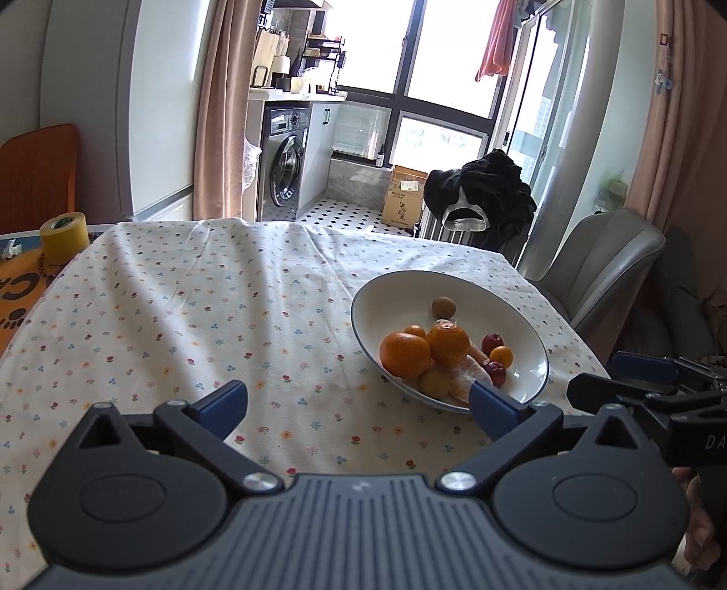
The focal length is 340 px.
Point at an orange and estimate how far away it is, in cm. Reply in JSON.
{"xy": [405, 355], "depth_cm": 26.7}
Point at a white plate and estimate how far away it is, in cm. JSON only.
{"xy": [392, 302], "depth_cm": 36.5}
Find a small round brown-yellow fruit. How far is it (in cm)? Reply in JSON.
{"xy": [432, 384], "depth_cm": 27.0}
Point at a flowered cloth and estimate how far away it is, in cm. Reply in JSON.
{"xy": [162, 312], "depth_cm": 29.5}
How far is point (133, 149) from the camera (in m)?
0.721
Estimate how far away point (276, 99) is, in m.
1.405
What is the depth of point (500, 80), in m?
2.070
